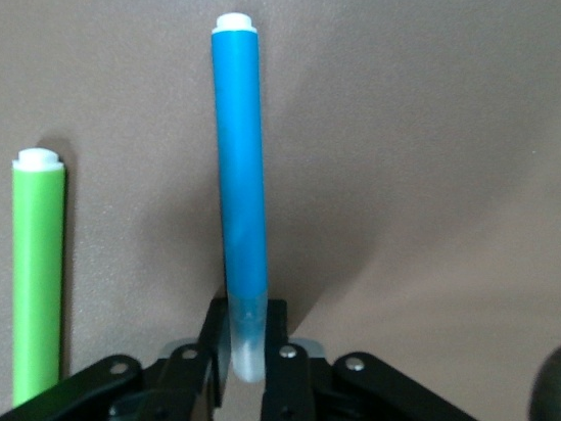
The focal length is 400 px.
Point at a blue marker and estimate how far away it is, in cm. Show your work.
Pixel: (239, 187)
Opposite edges: (234, 12), (248, 381)
Apparent size = √((248 - 234)² + (381 - 12)²) = 369 px
Actual size ≈ 13.2 cm
Depth = focal length × actual size / apparent size = 400 × 13.2 / 369 = 14.3 cm
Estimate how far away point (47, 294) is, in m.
0.136
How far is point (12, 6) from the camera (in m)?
0.128
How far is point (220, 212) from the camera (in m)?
0.145
